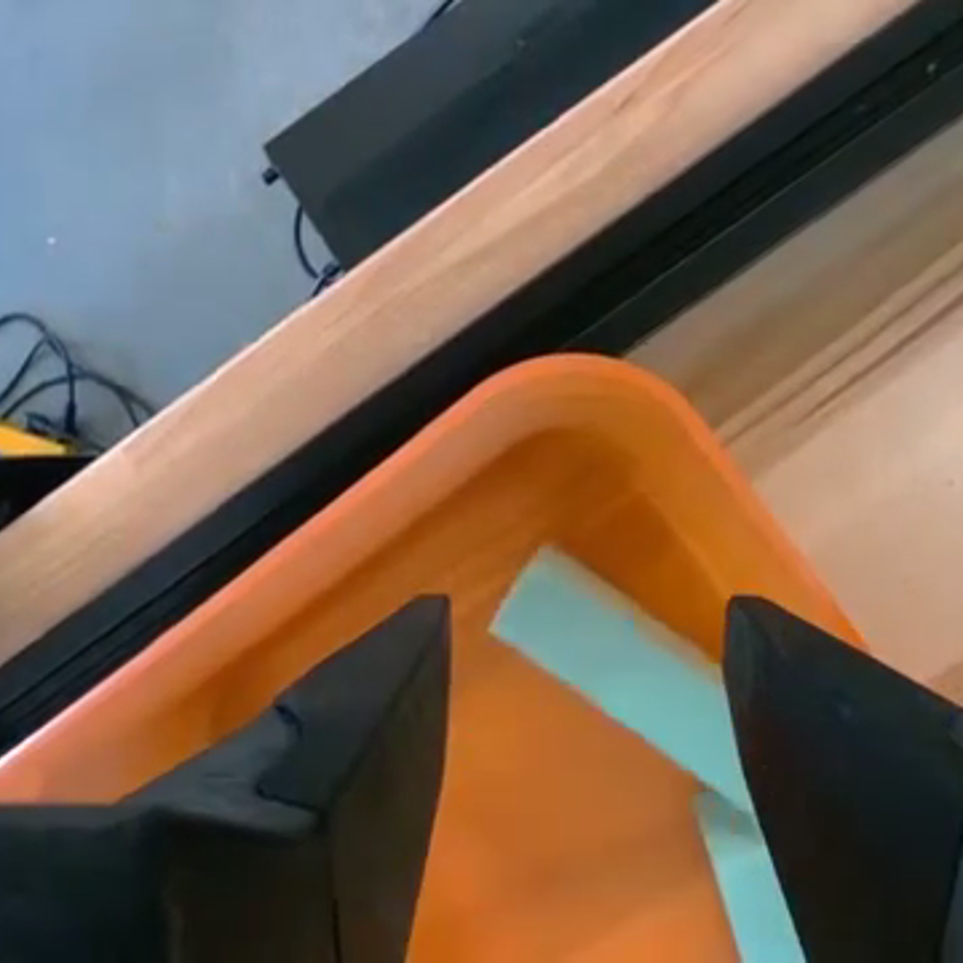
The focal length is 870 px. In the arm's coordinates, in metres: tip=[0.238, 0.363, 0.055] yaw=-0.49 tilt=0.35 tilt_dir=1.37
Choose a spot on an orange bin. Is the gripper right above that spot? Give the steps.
Orange bin: at (573, 458)
Going straight down, the gripper lands at: (605, 603)
Gap right in the image ≈ -0.006 m
Gap up in the image ≈ 0.025 m
Image right, in the arm's axes = (cos(yaw), sin(yaw)) = (cos(-0.49), sin(-0.49)) = (0.882, -0.471)
Image up, in the arm's axes = (-sin(yaw), cos(yaw)) = (0.471, 0.882)
Move = gap right · image right + gap up · image up = -0.006 · (0.882, -0.471) + 0.025 · (0.471, 0.882) = (0.006, 0.025) m
New position = tip + move = (0.238, 0.363) + (0.006, 0.025) = (0.244, 0.388) m
Distance to move = √(0.006² + 0.025²) = 0.026 m
Lined up (within 0.02 m)? 0.026 ≥ 0.02, so no
